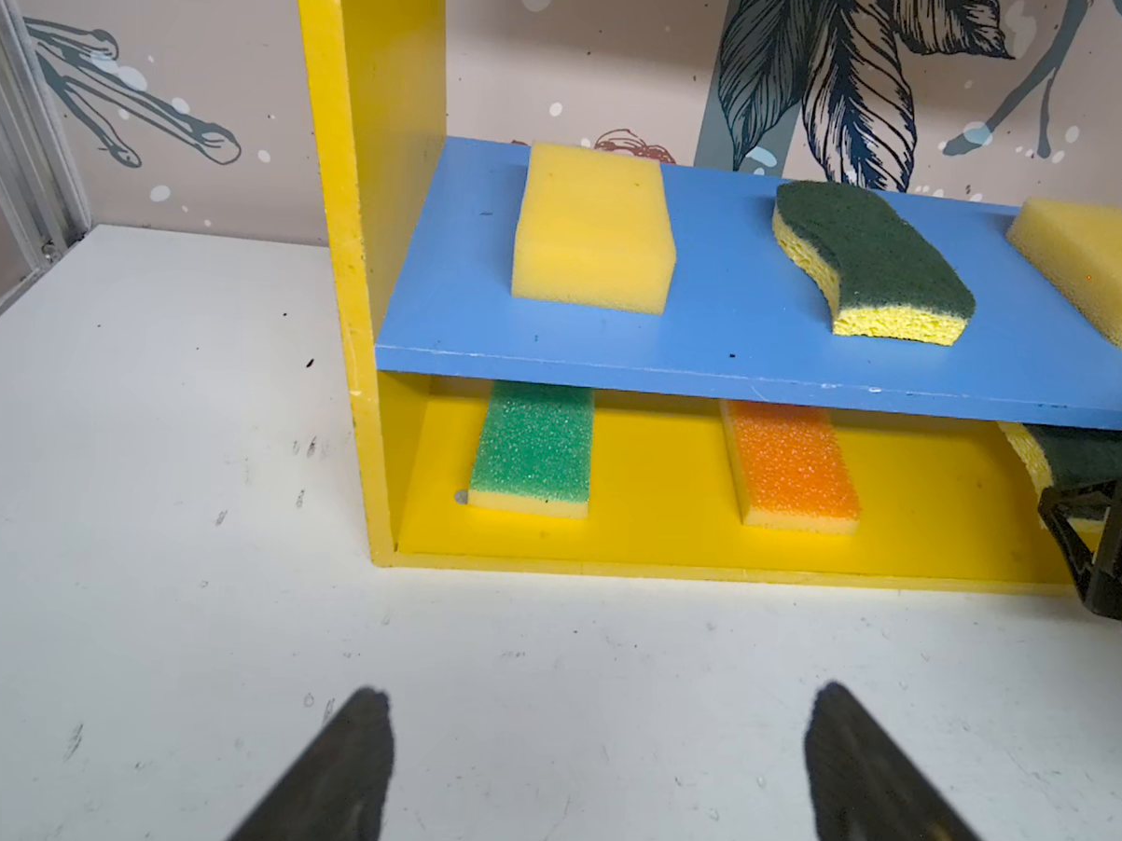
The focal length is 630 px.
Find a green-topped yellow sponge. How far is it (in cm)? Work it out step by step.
Position in the image: (538, 457)
Edge pixels: (479, 442), (591, 454)
Span in pixels = sqrt((591 - 479)^2 + (454 - 442)^2) = 113 px
True span ≈ 6.6 cm
Distance = focal length * true span / span in pixels = 630 * 6.6 / 113 = 36.8 cm
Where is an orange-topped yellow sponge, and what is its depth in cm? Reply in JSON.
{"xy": [793, 461], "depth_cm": 39.1}
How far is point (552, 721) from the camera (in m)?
0.29
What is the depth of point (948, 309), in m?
0.29
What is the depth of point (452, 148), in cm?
38.5
